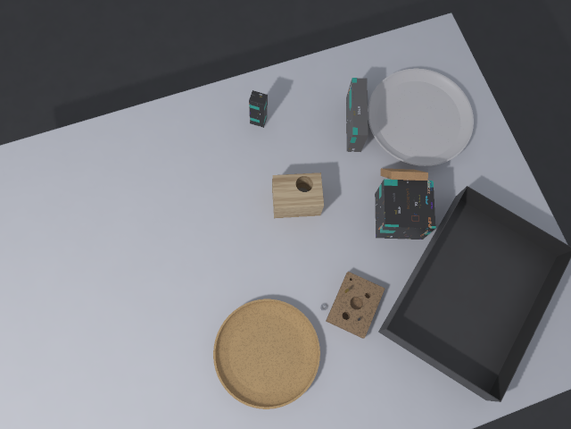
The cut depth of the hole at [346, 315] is 2 centimeters.
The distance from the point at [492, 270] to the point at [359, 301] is 31 centimeters.
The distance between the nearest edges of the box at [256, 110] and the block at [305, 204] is 15 centimeters.
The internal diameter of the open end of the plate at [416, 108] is 24 centimeters.
